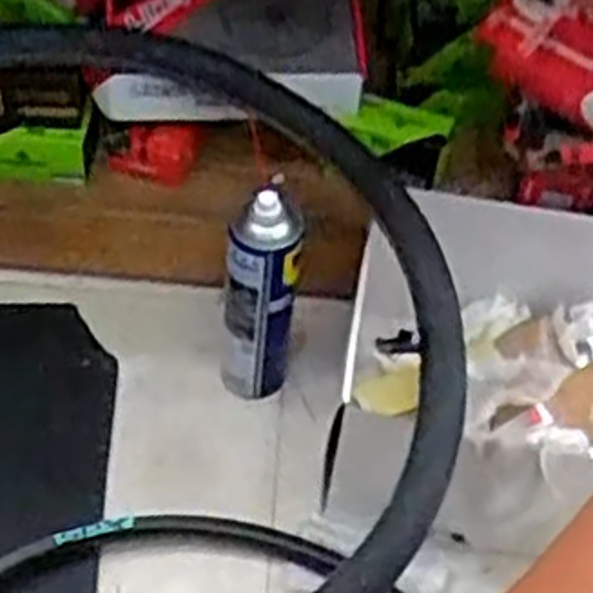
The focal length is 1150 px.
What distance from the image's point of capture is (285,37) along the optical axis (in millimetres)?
1183

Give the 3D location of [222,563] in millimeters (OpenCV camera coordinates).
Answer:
(-65, 236, 1001)

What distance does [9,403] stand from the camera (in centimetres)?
121.4

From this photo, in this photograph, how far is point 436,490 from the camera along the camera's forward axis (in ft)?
2.878

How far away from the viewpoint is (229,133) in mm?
1244

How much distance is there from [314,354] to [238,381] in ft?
0.299

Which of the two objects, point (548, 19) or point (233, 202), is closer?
point (548, 19)

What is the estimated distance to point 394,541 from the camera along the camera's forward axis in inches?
33.58

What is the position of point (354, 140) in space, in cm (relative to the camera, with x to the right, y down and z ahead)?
(5.7, -15.5, 116.7)

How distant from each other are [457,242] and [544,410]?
0.639 ft

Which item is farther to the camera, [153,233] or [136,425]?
[153,233]

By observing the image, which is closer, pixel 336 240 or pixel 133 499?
pixel 133 499

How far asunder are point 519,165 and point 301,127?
231mm

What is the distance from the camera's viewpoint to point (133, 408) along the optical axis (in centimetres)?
113.3

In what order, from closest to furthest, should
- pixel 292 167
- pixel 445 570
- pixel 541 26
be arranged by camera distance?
1. pixel 445 570
2. pixel 541 26
3. pixel 292 167

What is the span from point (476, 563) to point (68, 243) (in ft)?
1.753

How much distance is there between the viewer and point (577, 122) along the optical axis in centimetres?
110.2

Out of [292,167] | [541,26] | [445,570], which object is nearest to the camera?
[445,570]

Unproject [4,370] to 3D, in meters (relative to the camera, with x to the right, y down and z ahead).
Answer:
(-0.317, 0.080, 1.227)

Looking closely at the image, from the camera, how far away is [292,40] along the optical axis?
118.1cm

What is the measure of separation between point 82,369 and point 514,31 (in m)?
0.557

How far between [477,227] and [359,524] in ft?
1.084

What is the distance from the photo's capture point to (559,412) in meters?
1.103
